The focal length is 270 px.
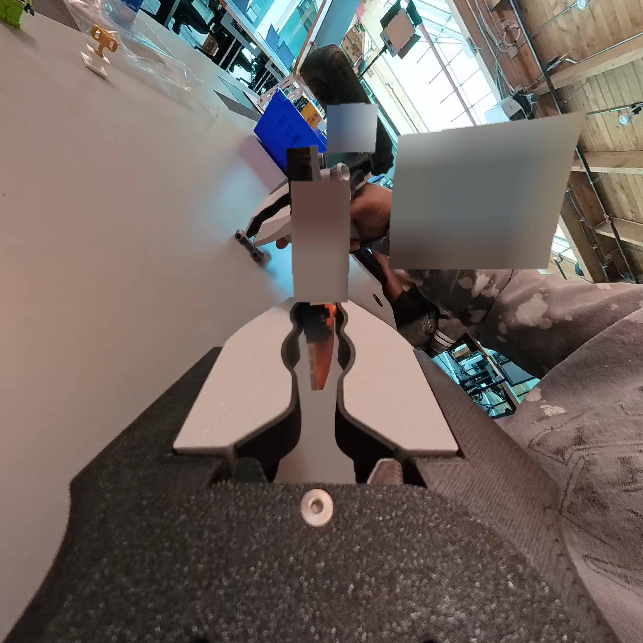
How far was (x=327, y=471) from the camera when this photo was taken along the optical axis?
7.46 inches

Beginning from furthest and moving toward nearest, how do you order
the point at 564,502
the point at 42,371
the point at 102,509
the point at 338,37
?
the point at 338,37, the point at 564,502, the point at 42,371, the point at 102,509

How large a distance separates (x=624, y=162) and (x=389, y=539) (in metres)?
5.427

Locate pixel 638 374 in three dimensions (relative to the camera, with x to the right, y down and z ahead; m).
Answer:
(0.266, 0.044, 0.226)

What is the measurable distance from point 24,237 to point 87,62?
0.776ft

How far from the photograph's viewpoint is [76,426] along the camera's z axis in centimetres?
10.3

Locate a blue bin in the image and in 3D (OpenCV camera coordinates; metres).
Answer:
(288,128), at (-0.073, -0.429, 0.601)

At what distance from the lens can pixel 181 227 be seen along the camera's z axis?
8.55 inches

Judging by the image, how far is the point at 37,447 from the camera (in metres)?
0.092

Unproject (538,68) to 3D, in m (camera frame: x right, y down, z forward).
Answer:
(2.981, -3.483, 3.709)

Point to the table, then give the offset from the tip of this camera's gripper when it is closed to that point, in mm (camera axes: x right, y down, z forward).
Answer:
(104, 208), offset (-136, -62, 27)

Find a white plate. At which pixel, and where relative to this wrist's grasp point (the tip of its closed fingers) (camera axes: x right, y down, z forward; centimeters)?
[96, 63], offset (-20.4, -22.7, 10.3)

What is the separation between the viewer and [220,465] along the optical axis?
0.060m

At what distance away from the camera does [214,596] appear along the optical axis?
0.039 meters

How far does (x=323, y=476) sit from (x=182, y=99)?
1.651ft

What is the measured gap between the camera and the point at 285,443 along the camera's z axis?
0.073 meters

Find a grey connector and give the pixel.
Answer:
[336, 172]

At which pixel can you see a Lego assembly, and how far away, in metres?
[320, 348], 0.126 metres

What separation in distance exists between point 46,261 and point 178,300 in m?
0.062

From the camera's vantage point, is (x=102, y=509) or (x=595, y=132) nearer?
(x=102, y=509)

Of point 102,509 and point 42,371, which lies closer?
point 102,509

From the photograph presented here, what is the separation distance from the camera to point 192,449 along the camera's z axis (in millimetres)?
62
